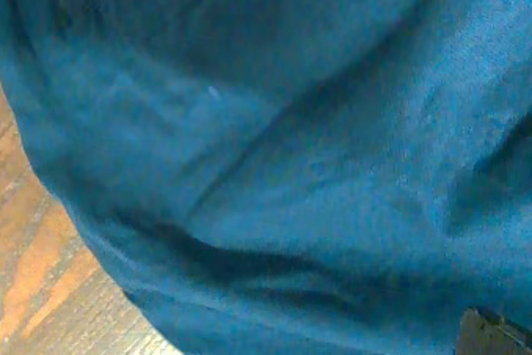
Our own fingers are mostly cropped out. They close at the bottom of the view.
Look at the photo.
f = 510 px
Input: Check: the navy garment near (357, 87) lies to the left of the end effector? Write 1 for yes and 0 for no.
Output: 0
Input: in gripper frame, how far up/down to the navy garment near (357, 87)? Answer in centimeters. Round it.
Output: up: 2 cm
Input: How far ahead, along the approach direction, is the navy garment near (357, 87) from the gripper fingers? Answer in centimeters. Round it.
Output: 11 cm
